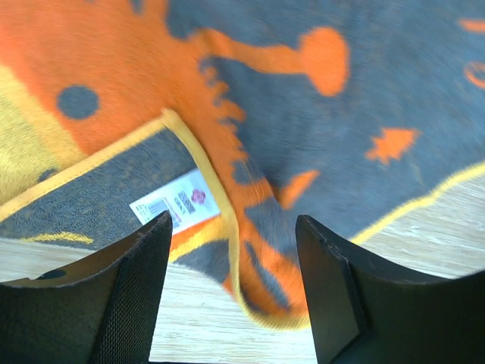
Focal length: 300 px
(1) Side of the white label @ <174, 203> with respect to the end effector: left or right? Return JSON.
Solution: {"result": "left"}
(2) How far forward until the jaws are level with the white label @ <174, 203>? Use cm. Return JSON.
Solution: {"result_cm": 3.0}
